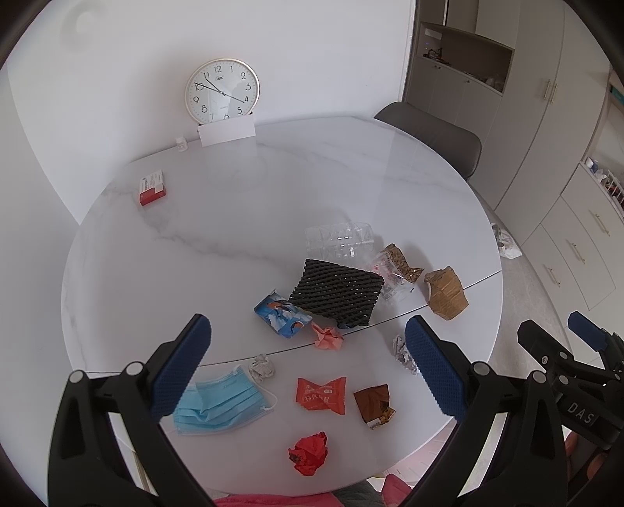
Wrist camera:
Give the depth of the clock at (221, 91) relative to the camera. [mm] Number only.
615
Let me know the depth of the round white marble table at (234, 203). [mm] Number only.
537
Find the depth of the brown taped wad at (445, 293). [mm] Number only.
345
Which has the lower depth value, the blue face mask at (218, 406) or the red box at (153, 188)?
blue face mask
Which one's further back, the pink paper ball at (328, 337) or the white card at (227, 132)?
white card
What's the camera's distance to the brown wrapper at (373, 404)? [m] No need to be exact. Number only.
0.29
